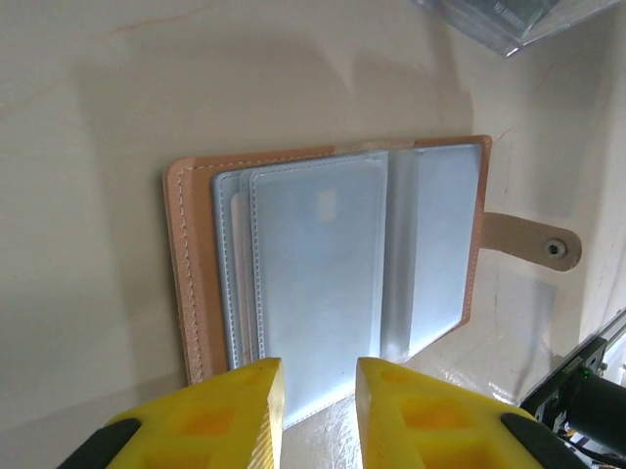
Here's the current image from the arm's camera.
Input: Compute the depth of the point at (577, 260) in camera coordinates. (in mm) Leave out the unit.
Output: 173
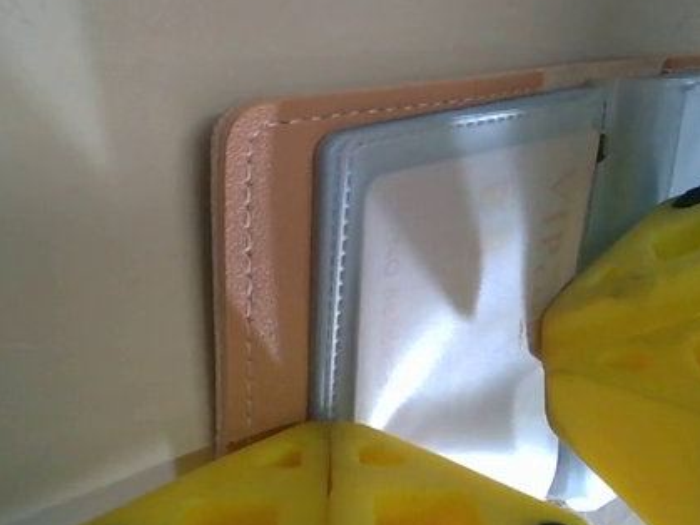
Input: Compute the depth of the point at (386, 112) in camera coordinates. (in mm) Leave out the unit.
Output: 81
